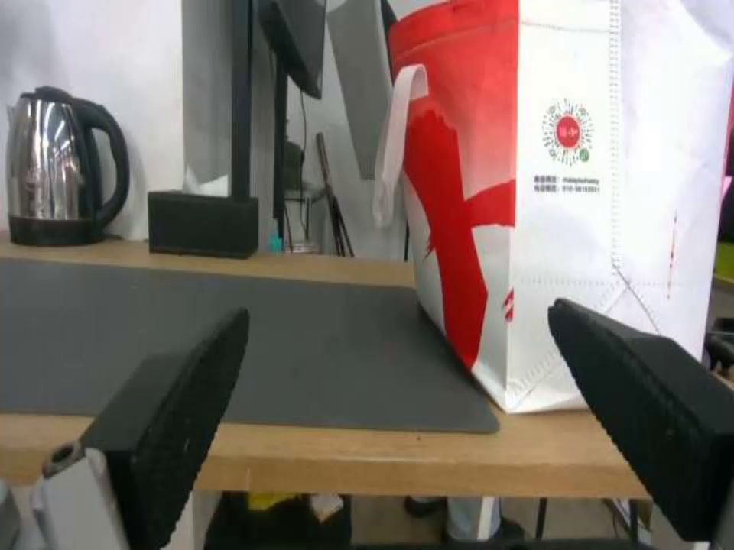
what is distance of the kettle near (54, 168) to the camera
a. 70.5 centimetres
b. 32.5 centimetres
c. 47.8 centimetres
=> a
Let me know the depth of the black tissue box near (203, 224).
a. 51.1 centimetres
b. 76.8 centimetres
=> b
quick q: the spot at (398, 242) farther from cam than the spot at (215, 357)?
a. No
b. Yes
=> b
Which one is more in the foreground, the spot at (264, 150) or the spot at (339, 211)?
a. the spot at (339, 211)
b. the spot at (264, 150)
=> b
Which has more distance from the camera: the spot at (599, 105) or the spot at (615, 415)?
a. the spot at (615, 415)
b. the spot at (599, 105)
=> b
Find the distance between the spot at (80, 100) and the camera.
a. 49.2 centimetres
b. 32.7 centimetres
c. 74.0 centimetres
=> c
